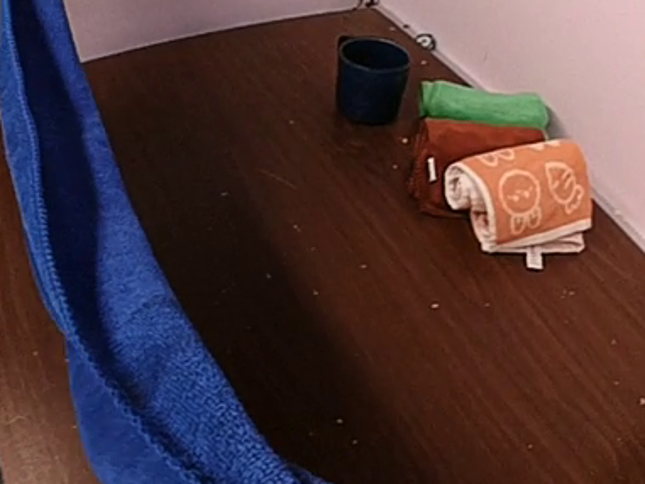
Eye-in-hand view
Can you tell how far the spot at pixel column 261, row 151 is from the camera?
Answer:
0.666 m
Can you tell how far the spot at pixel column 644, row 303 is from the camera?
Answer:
0.550 m
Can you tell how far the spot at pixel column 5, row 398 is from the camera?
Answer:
0.430 m
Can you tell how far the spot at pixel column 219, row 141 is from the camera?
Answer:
0.675 m
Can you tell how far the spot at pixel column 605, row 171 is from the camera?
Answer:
0.675 m
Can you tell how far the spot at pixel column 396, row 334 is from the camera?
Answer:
0.507 m
